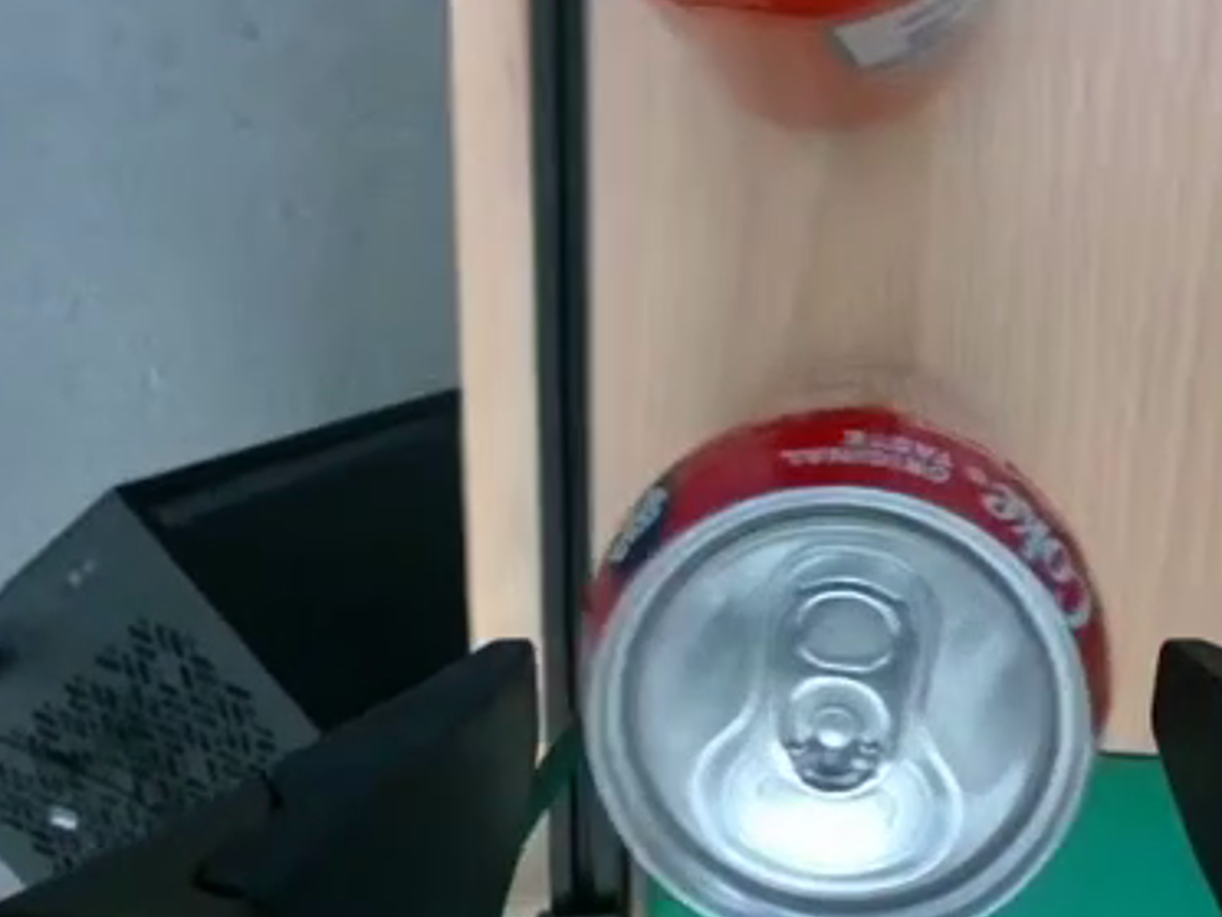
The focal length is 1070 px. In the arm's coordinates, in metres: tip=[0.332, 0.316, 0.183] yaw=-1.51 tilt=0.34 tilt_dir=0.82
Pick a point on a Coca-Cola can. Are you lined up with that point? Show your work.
Coca-Cola can: at (842, 721)
Spot straight below the gripper: (848, 688)
Error right in the picture ≈ -0.001 m
Error up in the picture ≈ -0.004 m
Picture right, in the arm's axes = (cos(yaw), sin(yaw)) = (cos(-1.51), sin(-1.51)) = (0.061, -0.998)
Picture up, in the arm's axes = (-sin(yaw), cos(yaw)) = (0.998, 0.061)
Move = error right × picture right + error up × picture up = -0.001 × (0.061, -0.998) + (-0.004) × (0.998, 0.061) = (-0.004, 0.001) m
Target = tip + move = (0.332, 0.316) + (-0.004, 0.001) = (0.328, 0.317) m
Length of the move = √((-0.004)² + 0.001²) = 0.004 m
Lined up (within 0.02 m)? 0.004 < 0.02, so yes
